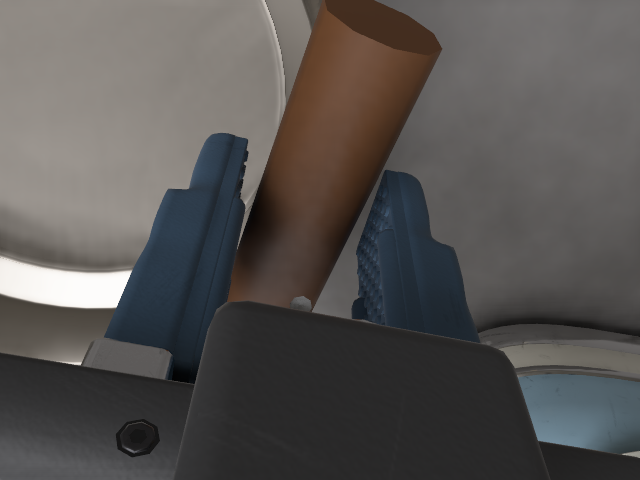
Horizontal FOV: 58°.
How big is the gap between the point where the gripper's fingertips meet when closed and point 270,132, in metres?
0.291

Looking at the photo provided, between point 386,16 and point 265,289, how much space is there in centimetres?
7.1

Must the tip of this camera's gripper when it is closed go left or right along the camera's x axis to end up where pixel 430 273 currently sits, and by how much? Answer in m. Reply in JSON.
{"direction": "right", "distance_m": 0.027}

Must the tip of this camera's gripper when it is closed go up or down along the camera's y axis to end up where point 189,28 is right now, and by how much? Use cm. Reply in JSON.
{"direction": "up", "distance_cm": 13.1}

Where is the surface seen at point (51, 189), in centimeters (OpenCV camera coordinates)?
(-21.7, -4.1, 46.4)

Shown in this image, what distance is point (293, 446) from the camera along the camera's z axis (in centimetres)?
4.5

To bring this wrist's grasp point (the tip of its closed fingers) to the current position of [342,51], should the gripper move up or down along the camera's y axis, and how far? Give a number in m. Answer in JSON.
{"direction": "up", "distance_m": 0.024}

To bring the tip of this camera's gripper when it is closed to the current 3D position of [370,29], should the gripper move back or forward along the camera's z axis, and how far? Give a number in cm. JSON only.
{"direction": "back", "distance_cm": 4.8}

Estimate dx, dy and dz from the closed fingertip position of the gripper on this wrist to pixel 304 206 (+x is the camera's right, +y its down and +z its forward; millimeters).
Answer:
(0, 4, -28)

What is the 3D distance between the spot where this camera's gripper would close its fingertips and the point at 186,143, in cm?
30.7

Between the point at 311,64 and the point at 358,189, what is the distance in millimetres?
29

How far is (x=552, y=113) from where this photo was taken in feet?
1.443

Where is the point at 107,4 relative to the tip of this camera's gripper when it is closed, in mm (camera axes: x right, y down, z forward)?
(-136, -143, 221)

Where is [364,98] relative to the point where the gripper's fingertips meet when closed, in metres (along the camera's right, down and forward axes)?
(0.012, -0.016, -0.045)

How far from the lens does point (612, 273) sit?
21.26 inches

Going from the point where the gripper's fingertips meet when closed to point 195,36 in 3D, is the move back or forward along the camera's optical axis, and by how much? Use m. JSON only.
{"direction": "forward", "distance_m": 0.235}

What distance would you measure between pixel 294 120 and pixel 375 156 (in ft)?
0.062

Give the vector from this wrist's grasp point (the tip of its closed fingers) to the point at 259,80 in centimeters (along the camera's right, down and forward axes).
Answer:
(-4.0, -10.3, 25.5)

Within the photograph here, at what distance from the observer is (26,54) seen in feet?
1.306

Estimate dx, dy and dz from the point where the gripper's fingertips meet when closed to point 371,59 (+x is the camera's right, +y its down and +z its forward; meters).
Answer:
(0.013, -0.022, -0.050)
